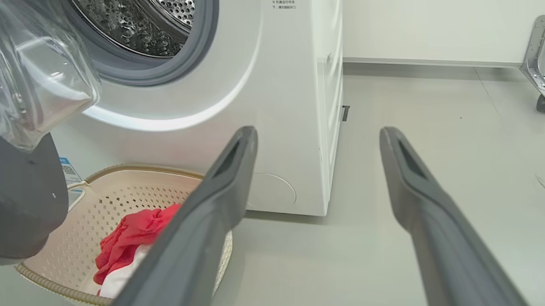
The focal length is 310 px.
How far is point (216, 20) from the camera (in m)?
0.42
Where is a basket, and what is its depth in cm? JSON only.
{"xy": [126, 189], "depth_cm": 59.3}
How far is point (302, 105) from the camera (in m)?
0.46
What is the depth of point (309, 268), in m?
0.55
